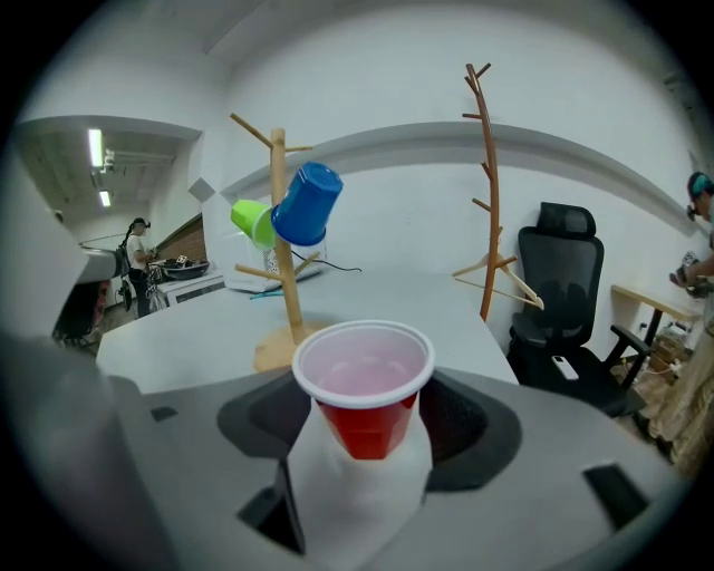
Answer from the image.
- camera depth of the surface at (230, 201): 50.0 inches.
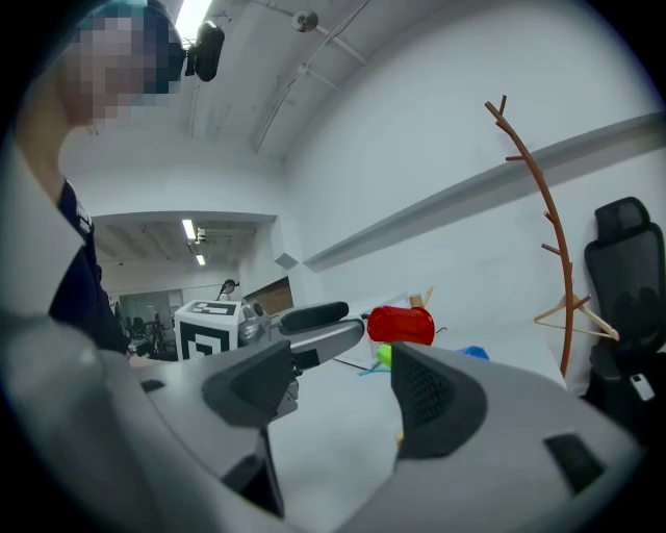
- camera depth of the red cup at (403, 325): 7.2 inches.
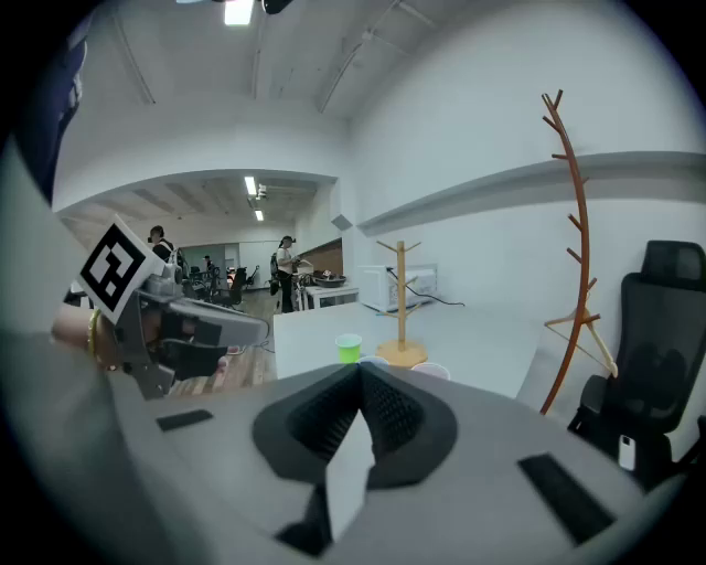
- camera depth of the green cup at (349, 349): 16.2 inches.
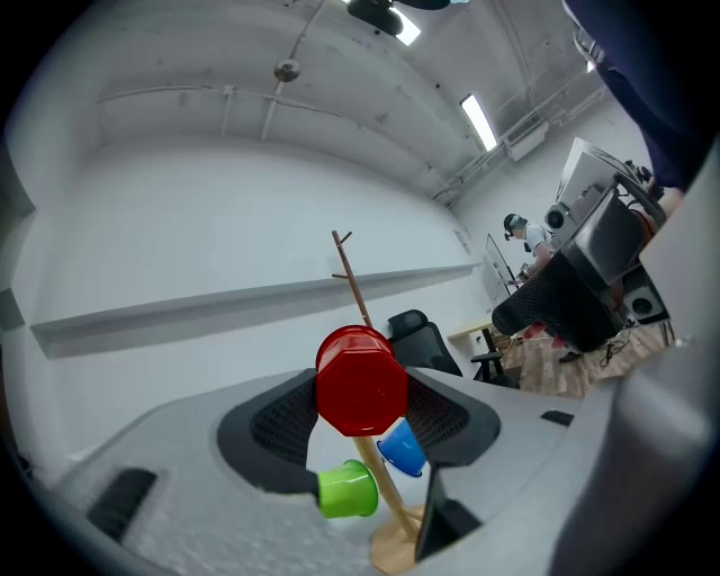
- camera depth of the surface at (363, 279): 50.3 inches.
